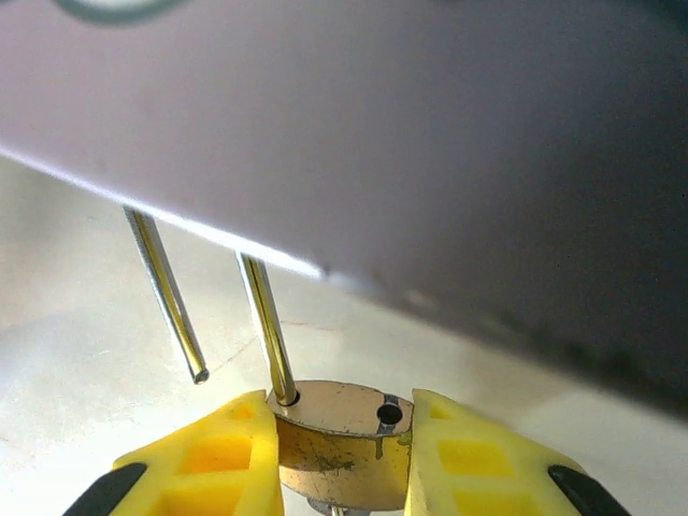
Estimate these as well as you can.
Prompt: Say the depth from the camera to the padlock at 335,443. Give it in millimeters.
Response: 72

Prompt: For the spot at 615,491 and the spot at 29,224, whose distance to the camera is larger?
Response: spot at 29,224

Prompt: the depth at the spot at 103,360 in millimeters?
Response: 156

